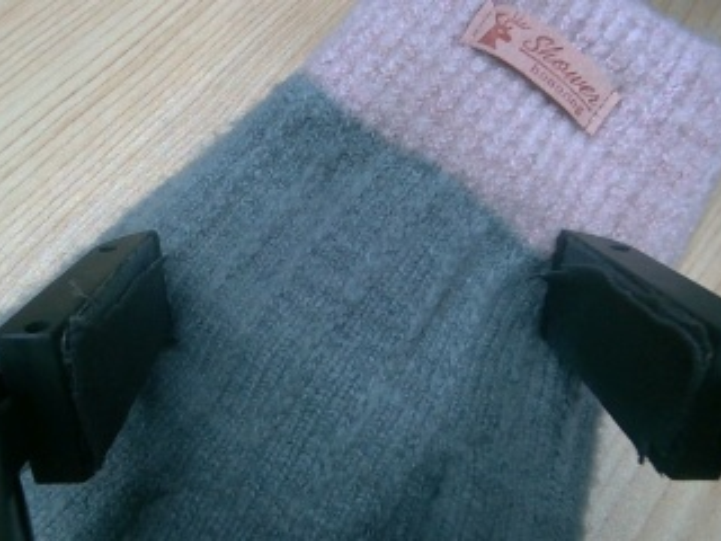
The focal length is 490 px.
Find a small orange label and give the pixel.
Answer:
(539, 64)

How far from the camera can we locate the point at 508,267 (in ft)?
0.33

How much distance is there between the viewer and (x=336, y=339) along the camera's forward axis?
3.71 inches

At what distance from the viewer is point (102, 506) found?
84mm

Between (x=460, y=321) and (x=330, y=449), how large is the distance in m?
0.04

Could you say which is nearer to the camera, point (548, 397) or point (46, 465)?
point (46, 465)

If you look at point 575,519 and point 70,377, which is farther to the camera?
point 575,519

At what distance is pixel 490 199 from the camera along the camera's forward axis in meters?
0.10

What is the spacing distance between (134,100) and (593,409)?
13.3cm

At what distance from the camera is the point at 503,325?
9.9 cm

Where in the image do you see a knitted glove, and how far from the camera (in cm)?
[341, 373], 9.2 cm

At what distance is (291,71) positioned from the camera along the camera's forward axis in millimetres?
137

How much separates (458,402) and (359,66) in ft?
0.25

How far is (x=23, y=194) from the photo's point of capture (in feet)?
0.38

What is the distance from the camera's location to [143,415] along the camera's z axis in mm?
88

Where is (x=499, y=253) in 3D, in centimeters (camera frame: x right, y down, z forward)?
(2.8, -0.3, 10.2)

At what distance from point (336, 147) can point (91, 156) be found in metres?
0.07

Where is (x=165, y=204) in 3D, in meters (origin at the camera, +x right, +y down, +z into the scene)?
(-0.048, -0.016, 0.117)

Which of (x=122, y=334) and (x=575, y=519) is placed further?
(x=575, y=519)
